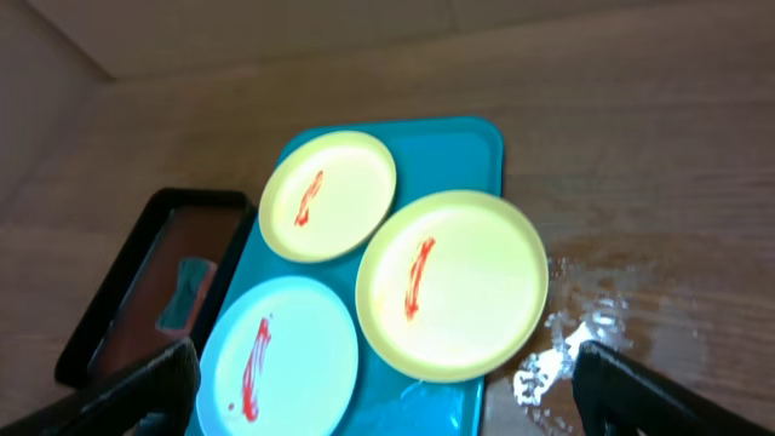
Input: Is the dirty plate at pixel (453, 273) narrow enough to fit in a gripper that opens to 35cm?
Output: Yes
Input: Image-space vertical direction of the dirty plate at pixel (453, 273) relative to the tray at pixel (445, 149): up or down?
Output: Down
